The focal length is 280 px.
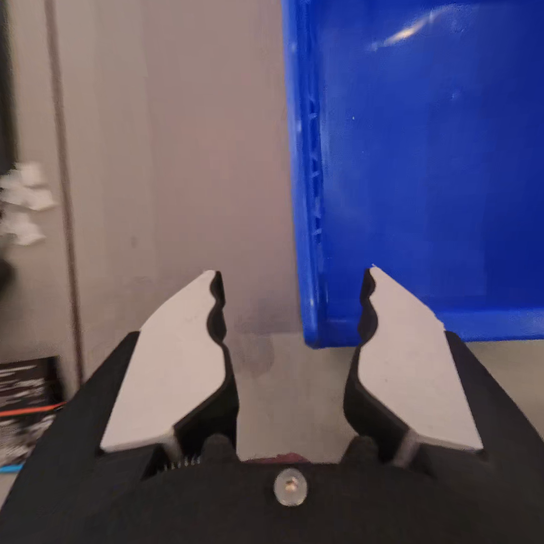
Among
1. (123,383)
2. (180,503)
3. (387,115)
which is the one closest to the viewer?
(180,503)

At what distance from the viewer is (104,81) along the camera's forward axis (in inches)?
8.59

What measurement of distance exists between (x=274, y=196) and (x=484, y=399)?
0.165m

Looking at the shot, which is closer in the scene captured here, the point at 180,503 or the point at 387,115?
the point at 180,503

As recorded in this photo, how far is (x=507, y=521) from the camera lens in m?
0.041

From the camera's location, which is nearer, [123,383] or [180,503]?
[180,503]

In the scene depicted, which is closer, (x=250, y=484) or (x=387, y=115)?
(x=250, y=484)

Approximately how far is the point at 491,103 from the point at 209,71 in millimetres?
187

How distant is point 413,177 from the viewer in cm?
18.1

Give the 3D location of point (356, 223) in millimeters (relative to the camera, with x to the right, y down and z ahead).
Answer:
(58, -31, 185)

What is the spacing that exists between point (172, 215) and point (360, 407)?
7.14 inches

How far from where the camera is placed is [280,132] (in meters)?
0.198

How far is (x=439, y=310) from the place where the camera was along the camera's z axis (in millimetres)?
173

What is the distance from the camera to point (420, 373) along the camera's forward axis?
7.0 centimetres

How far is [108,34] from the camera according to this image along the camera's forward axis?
22.0cm

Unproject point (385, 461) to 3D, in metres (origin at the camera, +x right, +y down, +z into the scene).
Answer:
(0.028, 0.047, 0.063)

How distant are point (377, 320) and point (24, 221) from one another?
26.6cm

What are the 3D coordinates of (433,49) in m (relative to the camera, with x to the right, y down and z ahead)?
(0.106, -0.142, 0.184)

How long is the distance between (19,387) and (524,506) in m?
0.287

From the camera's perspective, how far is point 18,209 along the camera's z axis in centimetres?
23.0

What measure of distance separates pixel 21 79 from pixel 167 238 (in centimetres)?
16.7

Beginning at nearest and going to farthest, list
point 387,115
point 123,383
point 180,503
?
1. point 180,503
2. point 123,383
3. point 387,115

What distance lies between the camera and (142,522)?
1.71 inches
